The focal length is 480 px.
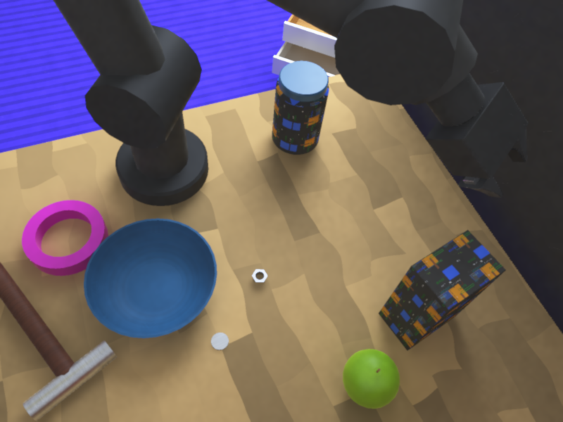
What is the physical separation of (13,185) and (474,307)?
71.7 centimetres

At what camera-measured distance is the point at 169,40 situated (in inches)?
23.95

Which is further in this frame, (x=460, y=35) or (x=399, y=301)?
(x=399, y=301)

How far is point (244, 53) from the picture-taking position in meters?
2.15

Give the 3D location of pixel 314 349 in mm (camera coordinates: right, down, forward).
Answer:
(45, 186, 644)

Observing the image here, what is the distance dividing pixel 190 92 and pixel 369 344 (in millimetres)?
416

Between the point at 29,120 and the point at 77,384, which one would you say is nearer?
the point at 77,384

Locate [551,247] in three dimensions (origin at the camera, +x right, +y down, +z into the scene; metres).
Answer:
(0.392, 0.053, 0.699)

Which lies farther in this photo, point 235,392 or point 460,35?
point 235,392

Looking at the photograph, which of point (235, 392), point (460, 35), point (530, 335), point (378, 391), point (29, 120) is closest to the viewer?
point (460, 35)

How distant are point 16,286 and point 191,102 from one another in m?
1.44

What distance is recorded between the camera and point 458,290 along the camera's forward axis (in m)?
0.53

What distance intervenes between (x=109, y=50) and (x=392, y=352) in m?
0.52

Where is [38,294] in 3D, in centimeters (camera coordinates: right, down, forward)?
(-33.2, 11.4, 65.7)

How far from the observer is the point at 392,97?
470 millimetres

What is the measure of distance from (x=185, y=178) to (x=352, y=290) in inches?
11.87

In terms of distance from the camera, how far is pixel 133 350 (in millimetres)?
626

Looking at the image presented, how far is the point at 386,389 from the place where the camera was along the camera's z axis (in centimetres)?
56.6

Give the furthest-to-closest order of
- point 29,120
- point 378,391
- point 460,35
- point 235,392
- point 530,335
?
point 29,120 > point 530,335 > point 235,392 > point 378,391 > point 460,35

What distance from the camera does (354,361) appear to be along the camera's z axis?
58.6cm

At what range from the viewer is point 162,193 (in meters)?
0.72

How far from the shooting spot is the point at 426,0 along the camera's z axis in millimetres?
400

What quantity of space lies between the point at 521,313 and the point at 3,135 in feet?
6.03
